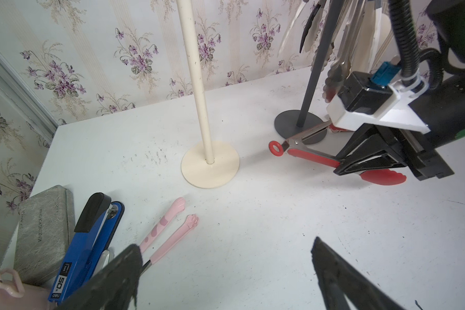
The lateral move that lines the hand up with the grey case at (43,231) is 31.2 cm left.
Seen from the wrist camera, the blue stapler at (89,242) is offset from the fingertips by 22.0 cm left.
